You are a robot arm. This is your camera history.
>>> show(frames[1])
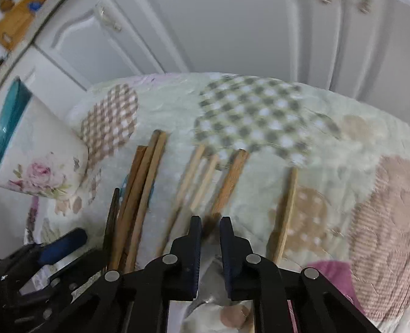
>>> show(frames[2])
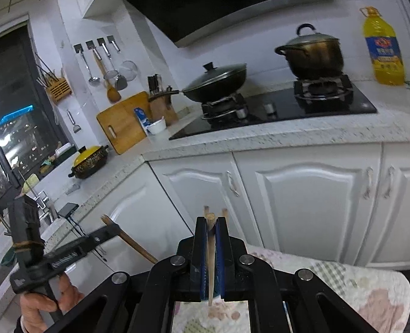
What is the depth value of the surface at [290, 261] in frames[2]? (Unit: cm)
37.7 centimeters
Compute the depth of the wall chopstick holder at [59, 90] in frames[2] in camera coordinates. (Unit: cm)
84.8 centimeters
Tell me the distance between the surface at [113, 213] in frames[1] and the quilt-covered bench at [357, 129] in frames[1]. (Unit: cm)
24.5 centimeters
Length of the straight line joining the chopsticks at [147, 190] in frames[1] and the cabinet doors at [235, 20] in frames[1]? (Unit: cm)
34.8 centimeters
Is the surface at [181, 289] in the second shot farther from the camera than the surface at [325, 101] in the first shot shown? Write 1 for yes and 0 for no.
0
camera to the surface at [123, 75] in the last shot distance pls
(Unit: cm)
100.7 centimeters
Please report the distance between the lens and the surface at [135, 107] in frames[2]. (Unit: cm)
107.3 centimeters
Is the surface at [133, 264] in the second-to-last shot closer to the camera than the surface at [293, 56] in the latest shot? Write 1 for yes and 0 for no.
1
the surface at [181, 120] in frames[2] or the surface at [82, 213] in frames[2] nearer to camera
The surface at [82, 213] in frames[2]
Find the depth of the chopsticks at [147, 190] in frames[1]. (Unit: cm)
16.3 centimeters
